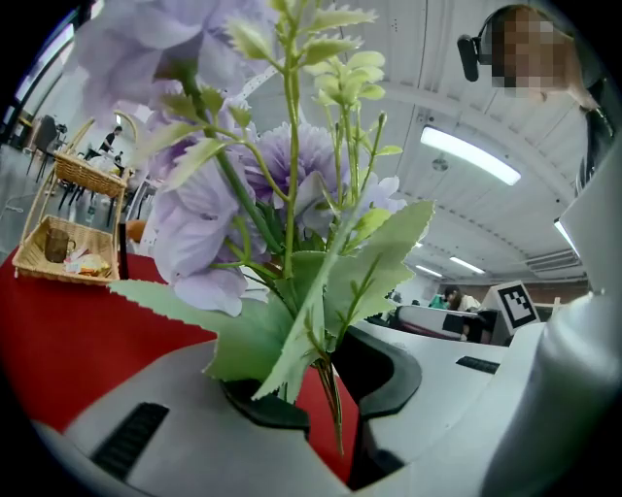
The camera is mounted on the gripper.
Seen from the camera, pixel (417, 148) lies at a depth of 1.52 meters.
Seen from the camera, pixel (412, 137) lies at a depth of 1.41 meters.
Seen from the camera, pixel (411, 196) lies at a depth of 2.52 meters.
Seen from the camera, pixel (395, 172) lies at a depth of 2.18 meters.
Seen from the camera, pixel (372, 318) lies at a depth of 2.49 meters.
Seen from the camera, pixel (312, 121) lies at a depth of 1.72 meters.
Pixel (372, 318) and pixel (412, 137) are 2.96 meters apart.
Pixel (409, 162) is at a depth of 1.82 meters.
